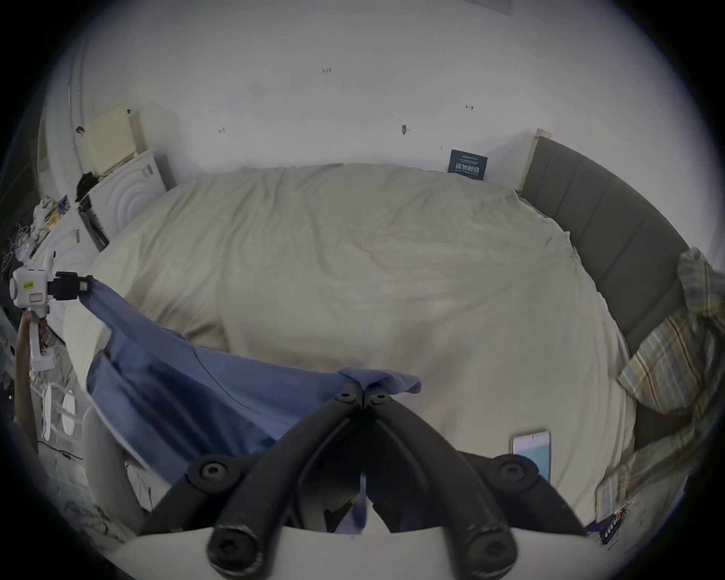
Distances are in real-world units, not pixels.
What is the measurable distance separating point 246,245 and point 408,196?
47.4cm

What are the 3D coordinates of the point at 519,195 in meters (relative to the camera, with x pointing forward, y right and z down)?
(0.691, 0.662, -0.400)

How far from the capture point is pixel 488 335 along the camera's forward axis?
29.4 centimetres

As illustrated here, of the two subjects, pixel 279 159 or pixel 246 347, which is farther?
pixel 279 159

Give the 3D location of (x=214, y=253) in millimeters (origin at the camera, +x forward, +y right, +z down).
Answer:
(435, -357, -89)

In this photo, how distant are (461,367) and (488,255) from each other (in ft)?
0.884

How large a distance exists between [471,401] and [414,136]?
0.981 meters

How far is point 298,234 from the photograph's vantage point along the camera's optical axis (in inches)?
18.57

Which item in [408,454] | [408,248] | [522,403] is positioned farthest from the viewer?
[408,248]

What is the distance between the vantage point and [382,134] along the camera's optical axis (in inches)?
30.85

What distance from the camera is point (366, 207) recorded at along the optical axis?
0.549 m

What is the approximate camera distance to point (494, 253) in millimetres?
413

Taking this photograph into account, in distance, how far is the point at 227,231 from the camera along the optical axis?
19.38 inches

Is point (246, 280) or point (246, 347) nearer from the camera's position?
point (246, 347)

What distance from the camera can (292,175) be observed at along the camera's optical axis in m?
0.758

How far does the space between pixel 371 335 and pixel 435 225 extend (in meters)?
0.331

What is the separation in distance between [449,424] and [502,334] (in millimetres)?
165

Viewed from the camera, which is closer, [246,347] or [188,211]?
[246,347]

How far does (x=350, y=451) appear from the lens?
7.2 cm

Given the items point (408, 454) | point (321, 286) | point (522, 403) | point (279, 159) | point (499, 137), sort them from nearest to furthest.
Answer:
point (408, 454), point (522, 403), point (321, 286), point (499, 137), point (279, 159)

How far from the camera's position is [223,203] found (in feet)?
2.036

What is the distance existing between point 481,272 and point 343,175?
0.610 m

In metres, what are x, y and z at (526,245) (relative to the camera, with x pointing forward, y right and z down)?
(0.430, 0.414, -0.112)
